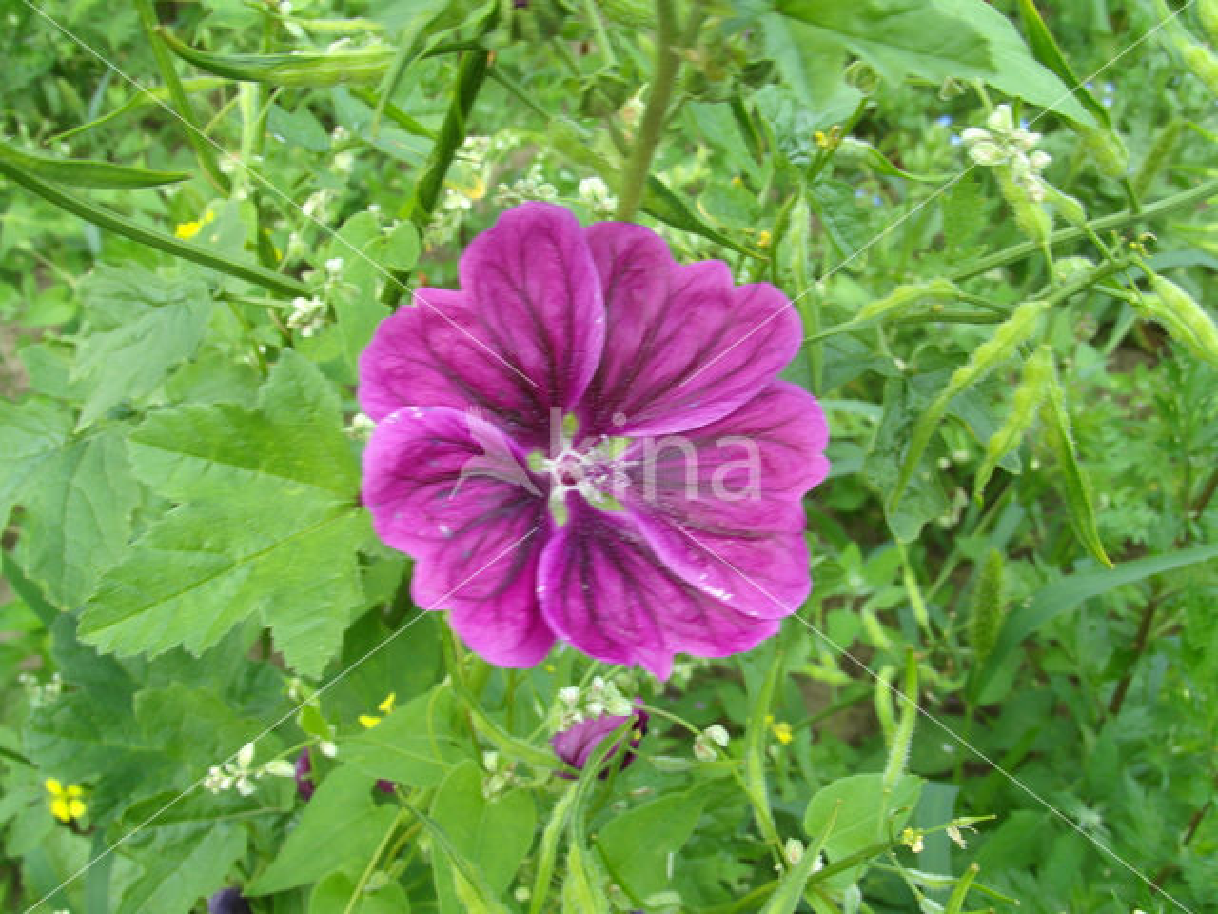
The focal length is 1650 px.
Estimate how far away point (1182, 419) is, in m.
0.306
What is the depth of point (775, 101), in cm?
23.6
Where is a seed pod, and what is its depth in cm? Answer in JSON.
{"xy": [962, 381], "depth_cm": 20.1}
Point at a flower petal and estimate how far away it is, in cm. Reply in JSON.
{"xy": [463, 526], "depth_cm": 19.7}
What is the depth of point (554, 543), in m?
0.200
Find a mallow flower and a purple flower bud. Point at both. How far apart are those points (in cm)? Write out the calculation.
Mallow flower: pixel (592, 448), depth ≈ 21.4 cm
Purple flower bud: pixel (592, 737), depth ≈ 24.1 cm
Gap across the image ≈ 4.2 cm
Depth gap = 24.1 - 21.4 = 2.7 cm
Distance = √(gap across the image² + depth gap²) = √(4.2² + 2.7²) = 5.0 cm
